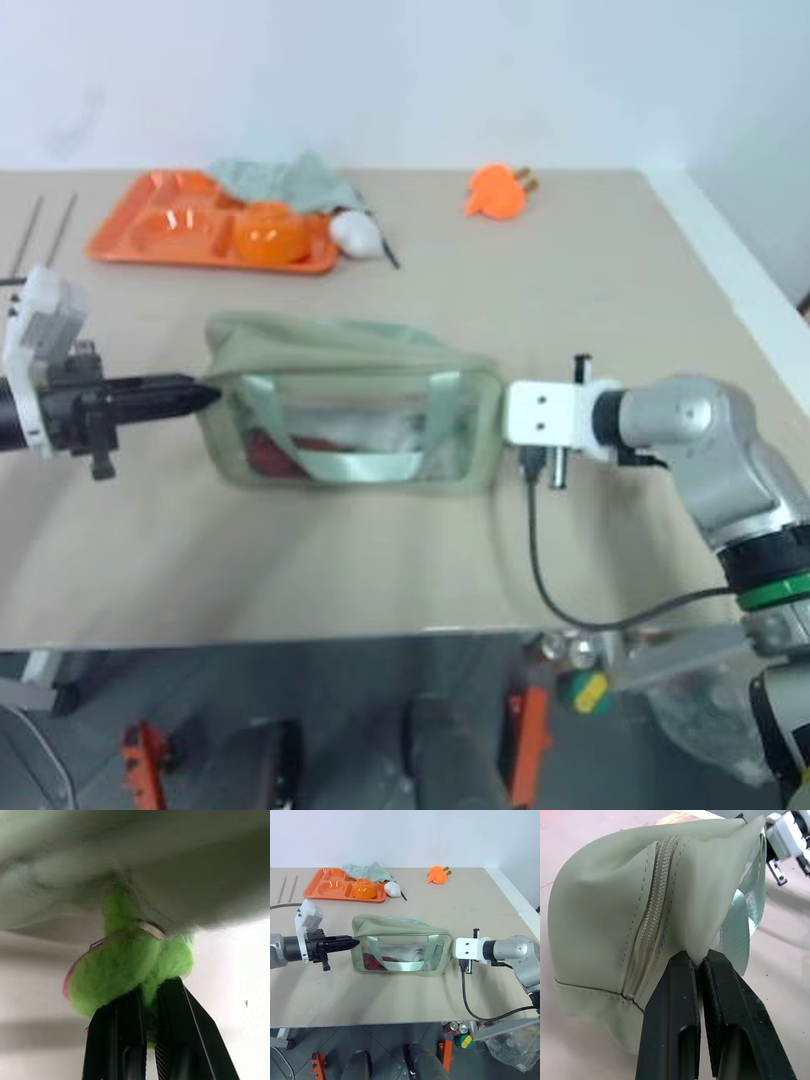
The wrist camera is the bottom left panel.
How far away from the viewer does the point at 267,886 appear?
64mm

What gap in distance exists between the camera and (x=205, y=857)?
63 millimetres

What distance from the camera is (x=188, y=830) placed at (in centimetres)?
6.0

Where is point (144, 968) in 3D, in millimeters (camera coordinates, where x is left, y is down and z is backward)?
(-3, 7, -69)

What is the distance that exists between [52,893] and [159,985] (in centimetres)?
4.2

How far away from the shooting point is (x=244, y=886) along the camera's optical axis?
2.57 inches

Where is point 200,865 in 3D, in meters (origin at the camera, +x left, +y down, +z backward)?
(-0.017, -0.021, -0.065)

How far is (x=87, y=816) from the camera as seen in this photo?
2.45 inches

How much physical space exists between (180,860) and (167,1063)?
0.177 ft

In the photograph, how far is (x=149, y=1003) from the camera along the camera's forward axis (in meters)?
0.072

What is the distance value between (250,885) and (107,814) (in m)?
0.041

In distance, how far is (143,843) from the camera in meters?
0.063

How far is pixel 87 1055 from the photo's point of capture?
0.060 metres

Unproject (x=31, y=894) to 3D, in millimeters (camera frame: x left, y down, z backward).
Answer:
(31, -15, -70)

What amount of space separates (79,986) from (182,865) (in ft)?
0.151

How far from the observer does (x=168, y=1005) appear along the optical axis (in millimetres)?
68

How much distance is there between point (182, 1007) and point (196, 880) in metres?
0.035

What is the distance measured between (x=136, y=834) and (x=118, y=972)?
0.037 metres
